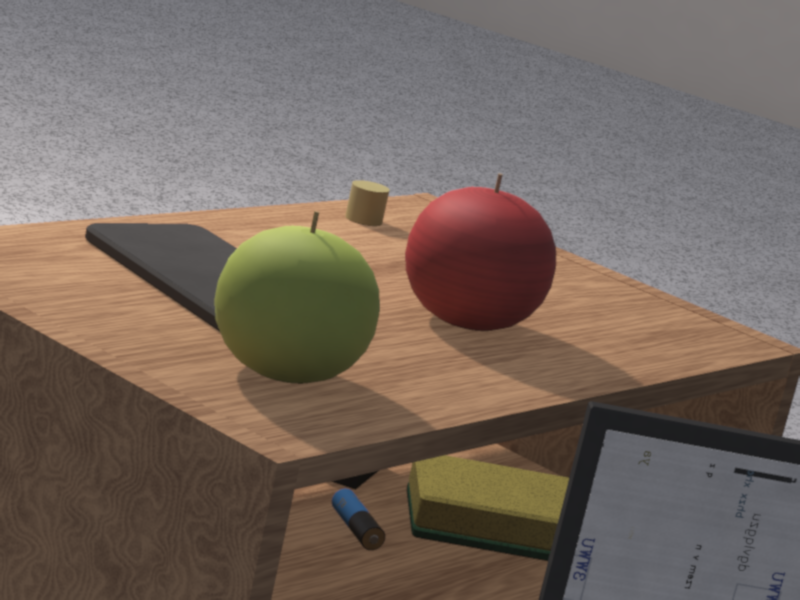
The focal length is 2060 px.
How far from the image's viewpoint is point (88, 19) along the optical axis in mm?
3892

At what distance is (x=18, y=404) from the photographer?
96.3 cm

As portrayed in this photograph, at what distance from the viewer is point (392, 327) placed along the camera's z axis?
1070 mm

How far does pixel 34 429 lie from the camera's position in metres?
0.96

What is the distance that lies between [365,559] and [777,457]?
29.4 cm

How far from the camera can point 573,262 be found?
50.20 inches

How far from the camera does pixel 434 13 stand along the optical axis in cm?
486.9

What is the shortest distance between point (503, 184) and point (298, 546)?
7.325 ft

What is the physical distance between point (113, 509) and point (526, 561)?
1.013 feet

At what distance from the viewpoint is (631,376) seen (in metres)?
1.08

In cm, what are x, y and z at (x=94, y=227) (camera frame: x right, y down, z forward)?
(-16.3, -3.9, 109.9)

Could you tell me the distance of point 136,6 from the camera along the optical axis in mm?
4129

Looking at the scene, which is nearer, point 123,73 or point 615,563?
point 615,563

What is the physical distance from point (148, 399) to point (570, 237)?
2198mm

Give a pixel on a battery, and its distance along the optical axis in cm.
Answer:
(358, 519), 113.0 cm

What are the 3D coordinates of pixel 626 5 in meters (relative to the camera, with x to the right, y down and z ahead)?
(0.505, -0.656, 4.601)

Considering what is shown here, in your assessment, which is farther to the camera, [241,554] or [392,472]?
[392,472]

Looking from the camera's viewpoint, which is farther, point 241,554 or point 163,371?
point 163,371
